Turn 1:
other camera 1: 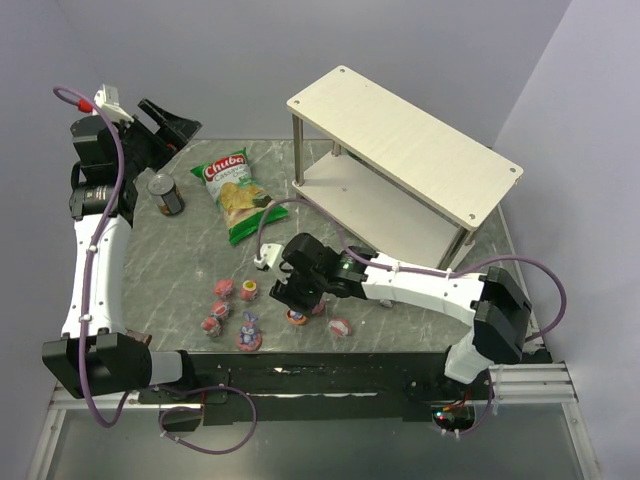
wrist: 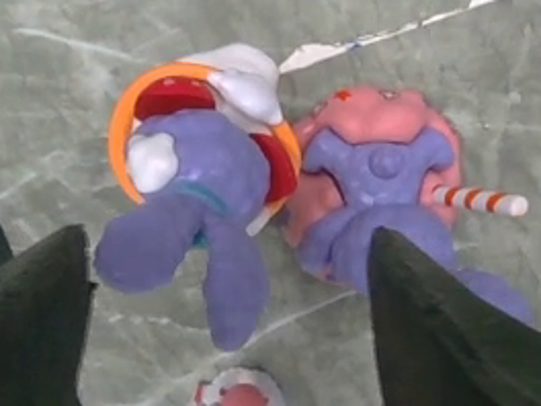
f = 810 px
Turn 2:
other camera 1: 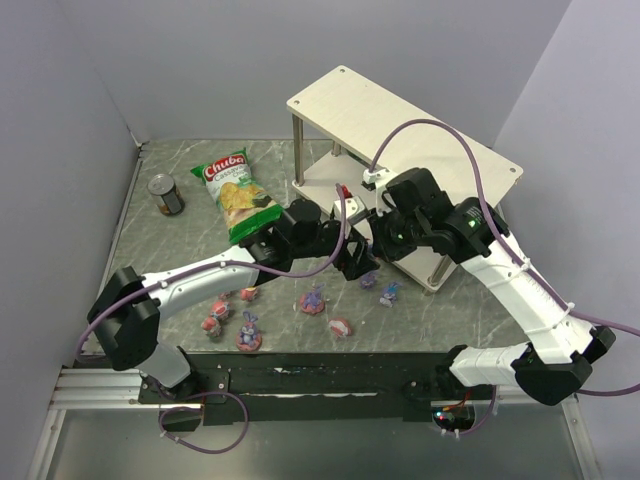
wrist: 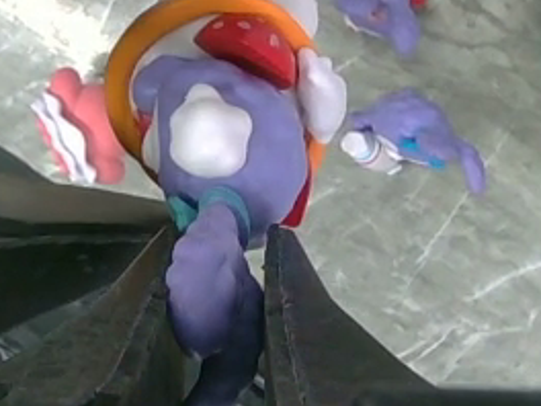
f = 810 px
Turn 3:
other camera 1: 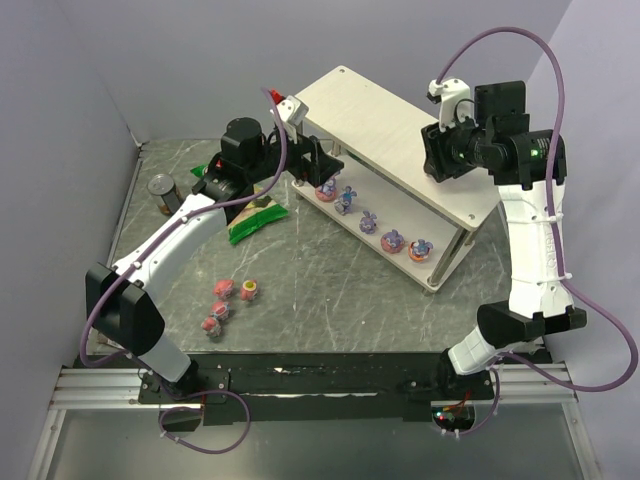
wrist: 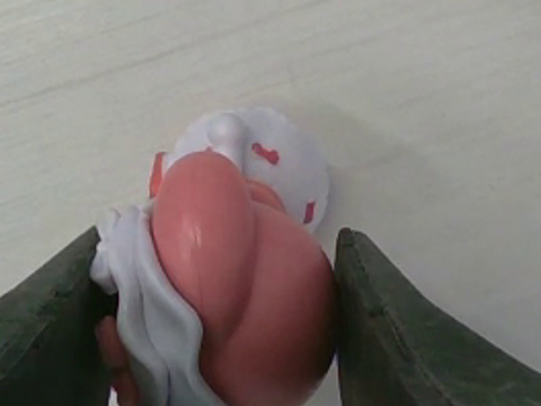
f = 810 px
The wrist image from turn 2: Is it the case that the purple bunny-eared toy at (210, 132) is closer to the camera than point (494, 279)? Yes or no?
yes
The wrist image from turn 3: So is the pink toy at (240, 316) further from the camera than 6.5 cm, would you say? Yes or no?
yes
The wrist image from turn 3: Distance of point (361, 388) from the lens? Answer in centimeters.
11.1 cm
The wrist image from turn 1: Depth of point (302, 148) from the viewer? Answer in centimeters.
24.5 cm
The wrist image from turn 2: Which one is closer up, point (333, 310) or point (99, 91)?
point (333, 310)
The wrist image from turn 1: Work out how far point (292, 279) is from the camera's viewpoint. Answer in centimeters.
27.8 cm
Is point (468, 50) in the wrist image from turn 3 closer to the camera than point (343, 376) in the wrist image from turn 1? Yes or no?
yes
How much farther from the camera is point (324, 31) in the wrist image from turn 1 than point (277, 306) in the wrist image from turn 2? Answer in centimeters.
14.8 cm
